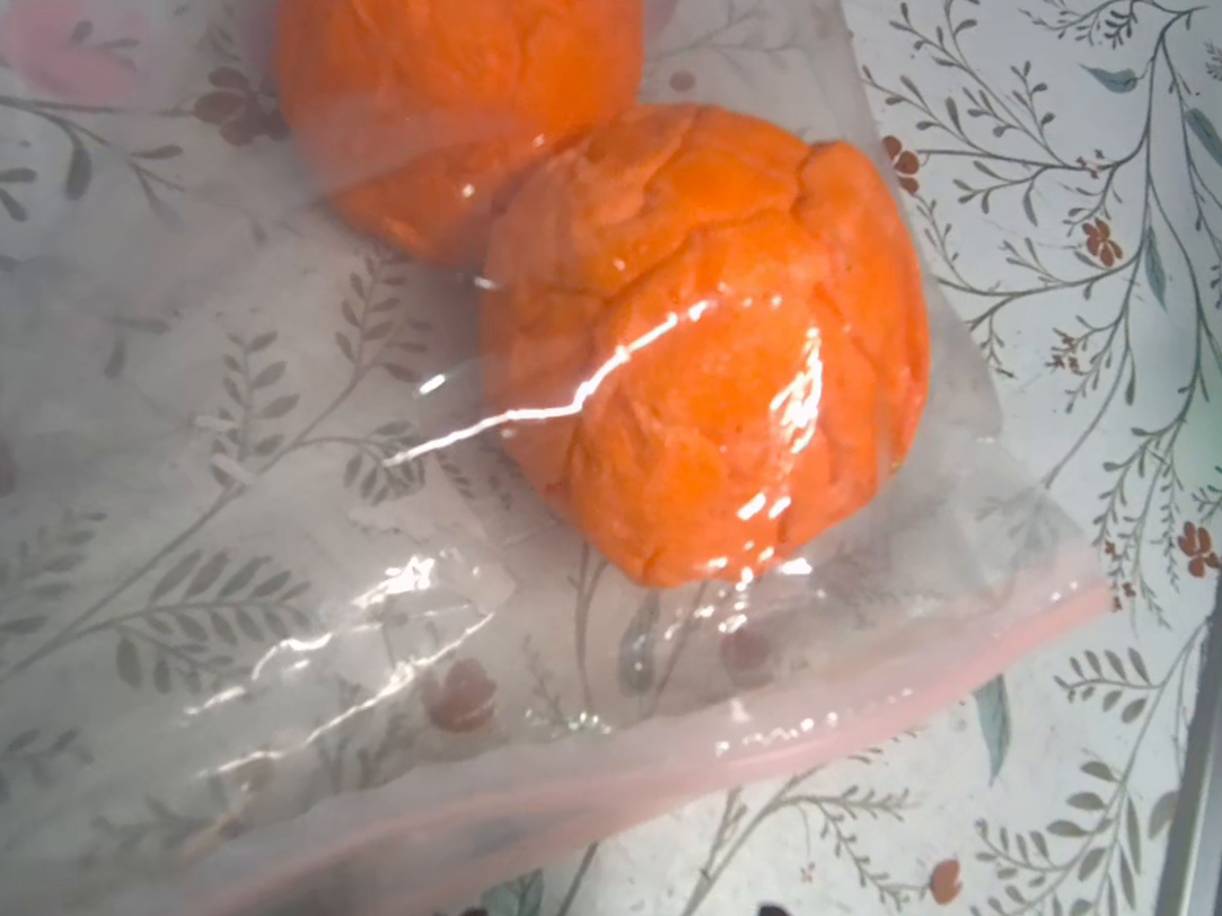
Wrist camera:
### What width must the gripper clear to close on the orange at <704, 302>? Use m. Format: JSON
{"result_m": 0.073}

